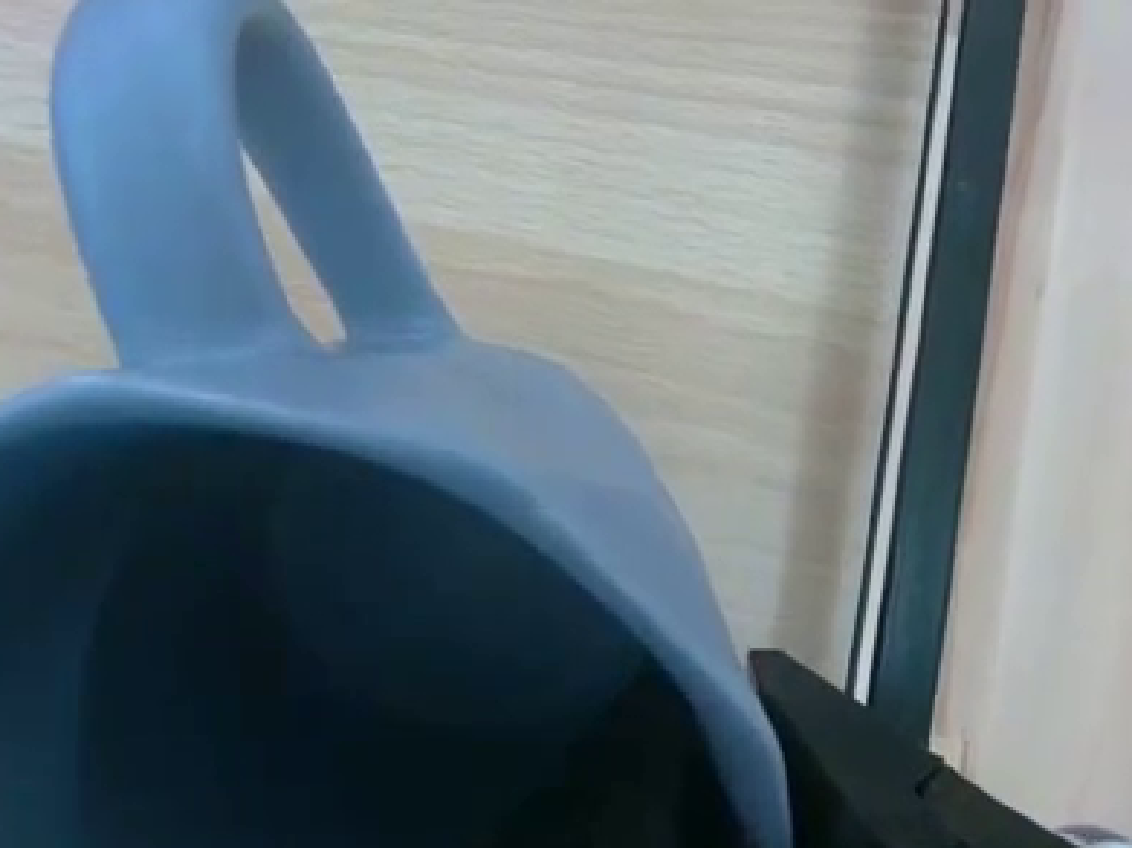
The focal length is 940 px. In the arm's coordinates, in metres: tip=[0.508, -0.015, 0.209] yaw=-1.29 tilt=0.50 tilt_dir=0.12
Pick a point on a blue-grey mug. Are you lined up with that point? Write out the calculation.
Blue-grey mug: at (195, 635)
Spot straight below the gripper: (585, 668)
Gap right in the image ≈ -0.064 m
Gap up in the image ≈ 0.006 m
Image right, in the arm's axes = (cos(yaw), sin(yaw)) = (cos(-1.29), sin(-1.29)) = (0.277, -0.961)
Image up, in the arm's axes = (-sin(yaw), cos(yaw)) = (0.961, 0.277)
Move = gap right * image right + gap up * image up = -0.064 * (0.277, -0.961) + 0.006 * (0.961, 0.277) = (-0.012, 0.063) m
New position = tip + move = (0.508, -0.015) + (-0.012, 0.063) = (0.496, 0.048) m
Distance to move = sqrt((-0.012)^2 + 0.063^2) = 0.064 m
Lined up (within 0.02 m)? 0.064 >= 0.02, so no
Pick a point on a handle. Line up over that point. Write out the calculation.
Handle: at (189, 76)
Spot straight below the gripper: (585, 668)
Gap right in the image ≈ -0.051 m
Gap up in the image ≈ 0.052 m
Image right, in the arm's axes = (cos(yaw), sin(yaw)) = (cos(-1.29), sin(-1.29)) = (0.277, -0.961)
Image up, in the arm's axes = (-sin(yaw), cos(yaw)) = (0.961, 0.277)
Move = gap right * image right + gap up * image up = -0.051 * (0.277, -0.961) + 0.052 * (0.961, 0.277) = (0.036, 0.063) m
New position = tip + move = (0.508, -0.015) + (0.036, 0.063) = (0.544, 0.048) m
Distance to move = sqrt(0.036^2 + 0.063^2) = 0.073 m
Lined up before moving (within 0.02 m)? 0.073 >= 0.02, so no
